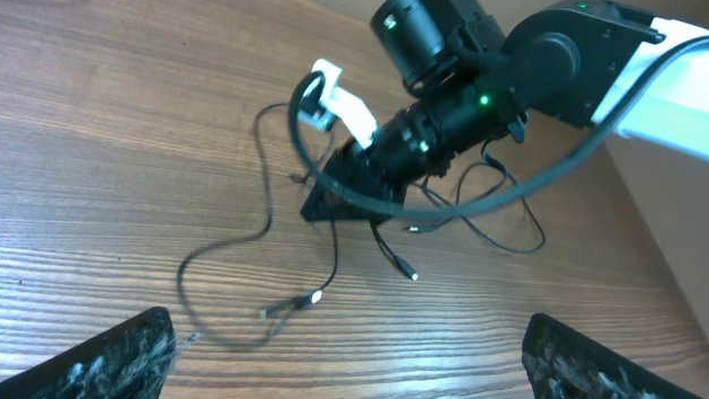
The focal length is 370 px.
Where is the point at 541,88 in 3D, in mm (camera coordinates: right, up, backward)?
(113, 67, -220)

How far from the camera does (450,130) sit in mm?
271

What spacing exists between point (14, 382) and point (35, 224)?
34.2 centimetres

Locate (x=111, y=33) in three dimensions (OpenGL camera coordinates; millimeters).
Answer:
(-294, 201, -436)

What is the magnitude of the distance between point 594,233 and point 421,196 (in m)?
0.435

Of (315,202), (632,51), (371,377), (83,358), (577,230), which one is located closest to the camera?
(83,358)

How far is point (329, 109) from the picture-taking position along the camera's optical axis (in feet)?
0.986

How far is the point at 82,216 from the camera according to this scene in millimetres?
334

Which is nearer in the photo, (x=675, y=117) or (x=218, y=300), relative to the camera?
(x=675, y=117)

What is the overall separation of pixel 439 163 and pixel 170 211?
27.1 centimetres

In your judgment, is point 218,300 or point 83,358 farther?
point 218,300

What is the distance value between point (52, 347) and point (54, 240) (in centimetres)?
9.0

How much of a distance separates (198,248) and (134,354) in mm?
312

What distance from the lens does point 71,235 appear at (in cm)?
32.4

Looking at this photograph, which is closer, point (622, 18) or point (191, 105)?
point (622, 18)

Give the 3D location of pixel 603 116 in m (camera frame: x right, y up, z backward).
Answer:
(0.146, 0.048, -0.212)

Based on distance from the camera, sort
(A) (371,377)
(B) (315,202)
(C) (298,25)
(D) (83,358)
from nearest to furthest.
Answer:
(D) (83,358)
(B) (315,202)
(A) (371,377)
(C) (298,25)

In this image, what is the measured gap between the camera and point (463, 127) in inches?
10.53

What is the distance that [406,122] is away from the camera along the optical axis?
28.6 cm

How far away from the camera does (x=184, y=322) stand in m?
0.333

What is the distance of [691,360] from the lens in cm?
68.9

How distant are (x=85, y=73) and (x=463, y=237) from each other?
0.526 m

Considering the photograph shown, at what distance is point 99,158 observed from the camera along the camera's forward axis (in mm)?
364
